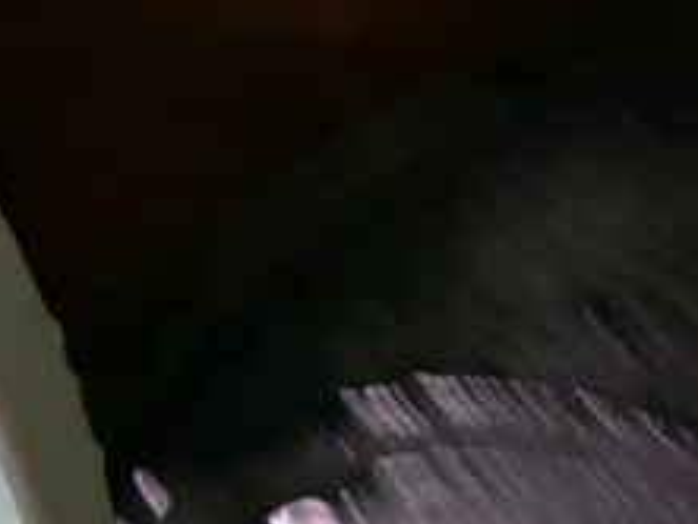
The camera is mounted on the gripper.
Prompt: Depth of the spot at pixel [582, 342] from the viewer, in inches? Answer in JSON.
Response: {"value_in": 7.1}

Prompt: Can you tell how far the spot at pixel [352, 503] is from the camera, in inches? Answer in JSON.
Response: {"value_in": 7.5}

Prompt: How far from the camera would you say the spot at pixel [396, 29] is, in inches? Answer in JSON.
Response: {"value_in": 7.3}

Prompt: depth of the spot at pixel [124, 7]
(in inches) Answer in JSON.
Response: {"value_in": 7.7}

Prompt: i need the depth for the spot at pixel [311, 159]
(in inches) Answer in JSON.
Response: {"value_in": 7.5}

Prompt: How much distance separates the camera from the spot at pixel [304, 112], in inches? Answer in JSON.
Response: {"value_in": 7.5}

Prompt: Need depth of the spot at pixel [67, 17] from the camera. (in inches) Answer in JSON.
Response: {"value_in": 7.8}

